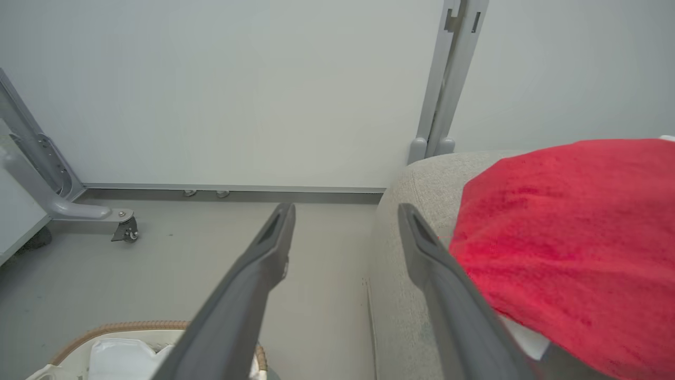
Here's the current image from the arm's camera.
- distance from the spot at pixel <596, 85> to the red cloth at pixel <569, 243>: 69.7 cm
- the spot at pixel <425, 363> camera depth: 21.4 cm
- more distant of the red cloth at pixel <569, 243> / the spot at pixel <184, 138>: the spot at pixel <184, 138>
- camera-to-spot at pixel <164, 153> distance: 70.3 cm
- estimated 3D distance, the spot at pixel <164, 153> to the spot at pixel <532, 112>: 95.6 cm
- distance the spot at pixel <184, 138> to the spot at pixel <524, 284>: 76.9 cm
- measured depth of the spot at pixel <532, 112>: 61.5 cm
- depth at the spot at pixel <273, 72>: 56.5 cm
